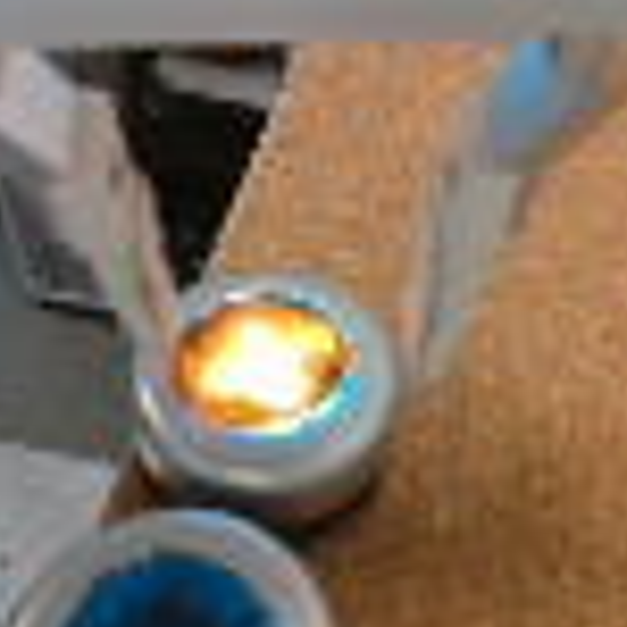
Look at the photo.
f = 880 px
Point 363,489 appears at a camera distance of 23.9 cm.
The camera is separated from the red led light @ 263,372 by 21.2 cm.
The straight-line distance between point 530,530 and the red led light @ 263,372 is 8.5 cm.
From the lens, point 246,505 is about 20.6 cm away.
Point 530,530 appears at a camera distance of 23.2 cm.
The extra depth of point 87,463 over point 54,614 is 56.4 cm.
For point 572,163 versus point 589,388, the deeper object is point 572,163.
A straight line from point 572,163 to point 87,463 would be 53.1 cm long.
